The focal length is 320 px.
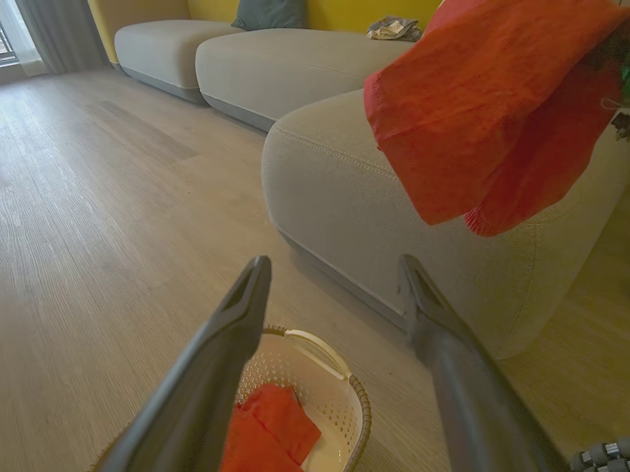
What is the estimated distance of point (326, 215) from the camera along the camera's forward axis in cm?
56.1

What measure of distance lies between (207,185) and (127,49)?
168.7 centimetres

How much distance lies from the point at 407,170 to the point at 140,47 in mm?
2353

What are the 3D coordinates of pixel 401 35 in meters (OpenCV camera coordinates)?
(0.315, -0.742, 1.135)

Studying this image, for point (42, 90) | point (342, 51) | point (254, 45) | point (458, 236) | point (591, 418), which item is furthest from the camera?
point (42, 90)

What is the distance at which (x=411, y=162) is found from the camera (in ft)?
0.618

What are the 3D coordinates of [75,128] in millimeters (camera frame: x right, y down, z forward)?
(-1204, -542, 1679)

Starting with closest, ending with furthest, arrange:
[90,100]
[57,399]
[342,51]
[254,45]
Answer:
[57,399] < [342,51] < [254,45] < [90,100]

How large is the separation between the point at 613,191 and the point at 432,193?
19.53 inches

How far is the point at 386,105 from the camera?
0.594 ft

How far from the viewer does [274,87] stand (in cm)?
119.8

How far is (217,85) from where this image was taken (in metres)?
1.503

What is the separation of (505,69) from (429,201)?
0.082 meters

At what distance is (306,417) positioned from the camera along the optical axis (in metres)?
0.492

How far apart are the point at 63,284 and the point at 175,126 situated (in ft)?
3.400

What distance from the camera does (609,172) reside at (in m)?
0.447

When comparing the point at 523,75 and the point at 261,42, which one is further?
the point at 261,42

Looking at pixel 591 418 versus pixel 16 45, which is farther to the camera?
pixel 16 45

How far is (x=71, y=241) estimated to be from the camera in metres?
0.938

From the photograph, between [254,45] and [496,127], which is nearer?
[496,127]

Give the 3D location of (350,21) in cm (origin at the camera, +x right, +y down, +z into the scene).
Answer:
(16.2, -101.1, 146.6)

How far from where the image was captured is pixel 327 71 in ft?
3.247

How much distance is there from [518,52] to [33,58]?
3829mm
